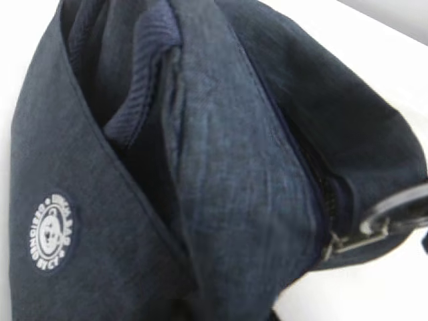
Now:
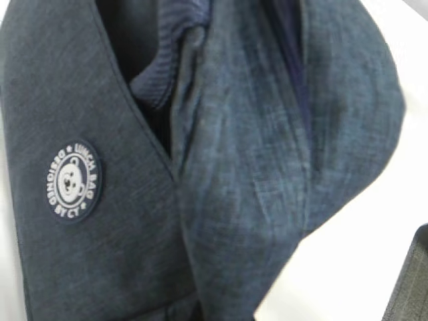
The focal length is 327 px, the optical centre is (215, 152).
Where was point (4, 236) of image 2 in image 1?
out of view
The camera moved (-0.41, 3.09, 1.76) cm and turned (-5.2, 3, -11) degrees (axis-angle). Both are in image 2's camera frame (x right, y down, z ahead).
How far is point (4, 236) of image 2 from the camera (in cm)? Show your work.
Match in image 1: out of view, so can't triangulate
Depth ≈ 18.0 cm
